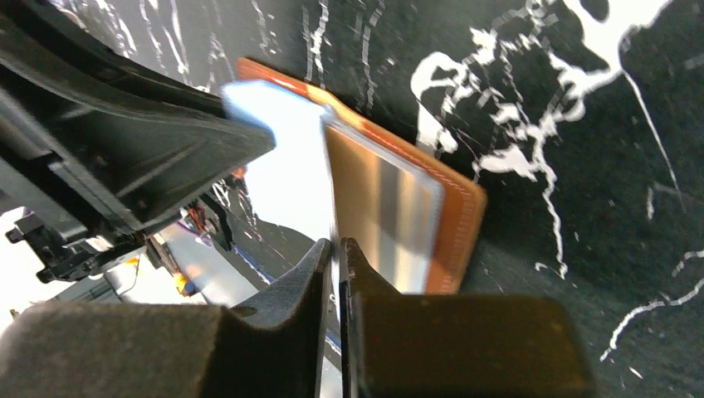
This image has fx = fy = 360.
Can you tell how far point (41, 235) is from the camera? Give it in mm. about 336 mm
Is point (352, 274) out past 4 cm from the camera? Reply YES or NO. YES
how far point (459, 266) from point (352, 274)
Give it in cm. about 7.4 cm
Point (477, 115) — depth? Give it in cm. about 12.0 cm
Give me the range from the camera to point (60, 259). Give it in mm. about 338 mm
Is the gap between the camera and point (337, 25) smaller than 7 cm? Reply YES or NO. NO
